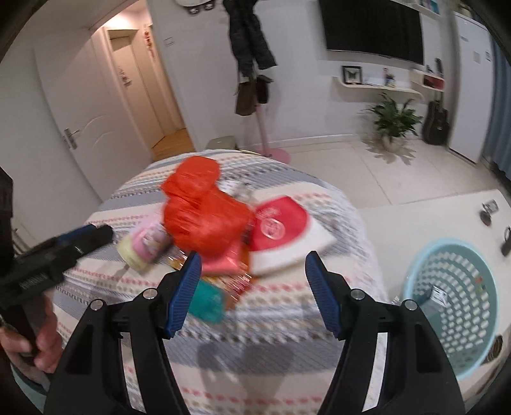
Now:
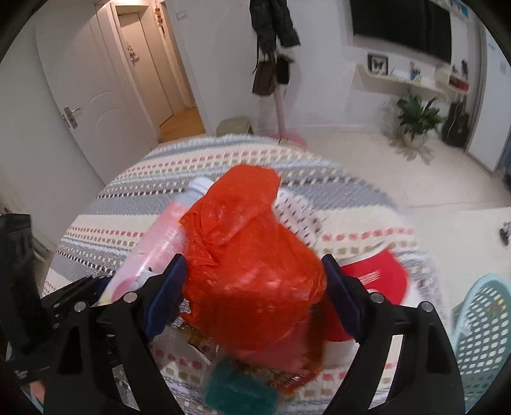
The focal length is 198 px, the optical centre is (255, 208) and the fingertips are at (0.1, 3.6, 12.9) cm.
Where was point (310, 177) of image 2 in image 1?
[256, 170]
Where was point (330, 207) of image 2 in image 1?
[267, 186]
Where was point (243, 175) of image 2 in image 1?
[195, 162]
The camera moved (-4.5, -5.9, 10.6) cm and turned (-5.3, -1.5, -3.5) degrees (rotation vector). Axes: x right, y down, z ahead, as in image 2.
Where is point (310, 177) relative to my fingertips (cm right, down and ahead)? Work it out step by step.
In image 1: (256, 170)
Lens distortion: small
Without the rotation = (256, 170) rotated by (5.3, 1.5, 3.5) degrees = (264, 151)
Disparity in x = 264 − 310 = -46 px
Pixels from centre = 264 − 255 = 9 px
Depth = (focal length × move right − pixels from centre × move ahead) / disparity = (198 × (-4.5) − 9 × 10.6) / (-46) = (-891 − 95.4) / (-46) = -986.4 / (-46) = 21.4 cm
Right of the camera ≈ 6.2 cm
Down from the camera ≈ -3.4 cm
Offset = (right, down, depth) − fingertips = (6.2, -3.4, 21.4) − (0.1, 3.6, 12.9) = (6.1, -7.0, 8.5) cm
Would closing now pinch that exact spot? no
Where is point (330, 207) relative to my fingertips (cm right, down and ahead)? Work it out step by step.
In image 1: (267, 186)
Lens distortion: small
Without the rotation = (267, 186) rotated by (5.3, 1.5, 3.5) degrees = (274, 168)
Disparity in x = 274 − 330 = -56 px
Pixels from centre = 274 − 255 = 19 px
Depth = (focal length × move right − pixels from centre × move ahead) / disparity = (198 × (-4.5) − 19 × 10.6) / (-56) = (-891 − 201.4) / (-56) = -1092.4 / (-56) = 19.5 cm
Right of the camera ≈ 7.8 cm
Down from the camera ≈ 0.0 cm
Offset = (right, down, depth) − fingertips = (7.8, 0.0, 19.5) − (0.1, 3.6, 12.9) = (7.7, -3.6, 6.6) cm
Would closing now pinch that exact spot? no
